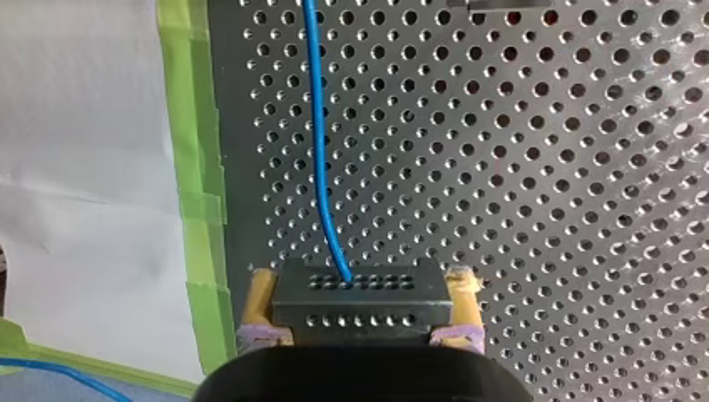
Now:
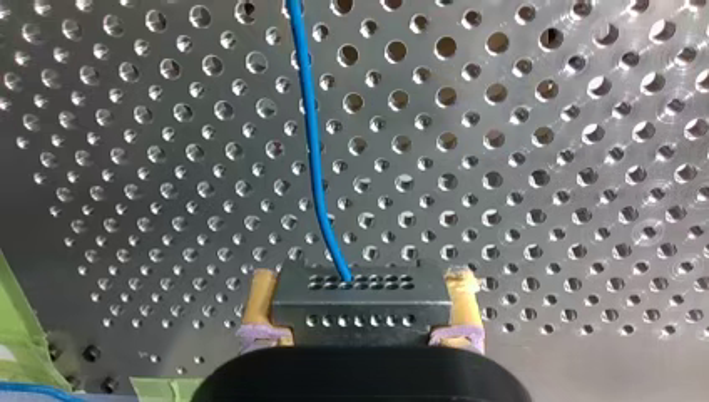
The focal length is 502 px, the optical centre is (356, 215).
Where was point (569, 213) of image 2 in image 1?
[613, 369]
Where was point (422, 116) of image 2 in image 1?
[526, 296]
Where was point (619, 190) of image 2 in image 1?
[646, 362]
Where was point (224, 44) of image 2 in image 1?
[415, 239]
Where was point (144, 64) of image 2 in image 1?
[364, 240]
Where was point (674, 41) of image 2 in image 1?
[686, 288]
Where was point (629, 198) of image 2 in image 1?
[652, 368]
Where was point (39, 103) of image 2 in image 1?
[293, 246]
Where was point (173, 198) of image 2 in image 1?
hidden
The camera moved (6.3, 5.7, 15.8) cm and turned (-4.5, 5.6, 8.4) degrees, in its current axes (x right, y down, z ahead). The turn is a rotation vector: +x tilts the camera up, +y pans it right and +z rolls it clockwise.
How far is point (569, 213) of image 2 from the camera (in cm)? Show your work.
In image 1: (613, 369)
Lens distortion: small
Corrected for the turn = (613, 369) rotated by (4.5, -5.6, -8.4) degrees = (566, 288)
Parallax in y = 288 - 213 = 75 px
Pixels from centre = 288 - 215 = 73 px
Depth = (focal length × move down - pixels from centre × move ahead) / parallax = (502 × 5.7 - 73 × 15.8) / 75 = (2861.4 - 1153.4) / 75 = 1708 / 75 = 22.8 cm
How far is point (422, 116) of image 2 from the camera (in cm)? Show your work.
In image 1: (526, 296)
Lens distortion: small
Corrected for the turn = (526, 296) rotated by (4.5, -5.6, -8.4) degrees = (479, 233)
Parallax in y = 233 - 116 = 117 px
Pixels from centre = 233 - 215 = 18 px
Depth = (focal length × move down - pixels from centre × move ahead) / parallax = (502 × 5.7 - 18 × 15.8) / 117 = (2861.4 - 284.4) / 117 = 2577 / 117 = 22.0 cm
